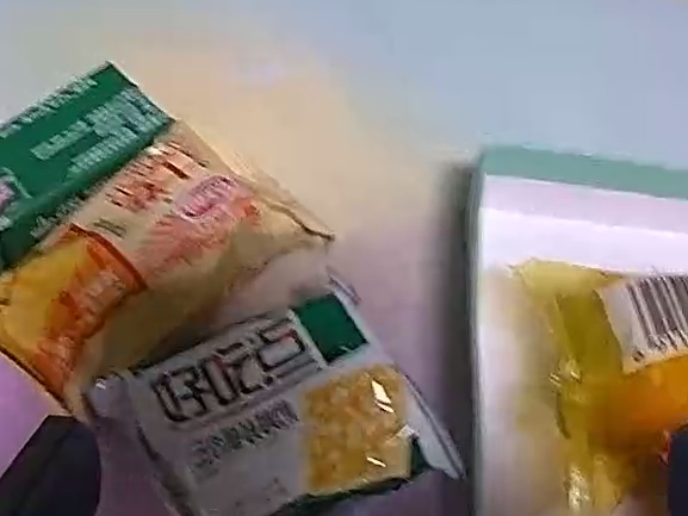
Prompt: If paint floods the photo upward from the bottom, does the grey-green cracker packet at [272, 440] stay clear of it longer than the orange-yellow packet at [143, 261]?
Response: No.

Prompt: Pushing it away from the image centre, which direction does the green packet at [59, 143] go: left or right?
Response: Left.

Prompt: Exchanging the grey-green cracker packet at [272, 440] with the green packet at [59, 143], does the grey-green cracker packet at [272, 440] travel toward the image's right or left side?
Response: Left.

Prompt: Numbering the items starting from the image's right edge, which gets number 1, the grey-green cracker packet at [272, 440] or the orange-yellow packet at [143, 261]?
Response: The grey-green cracker packet.

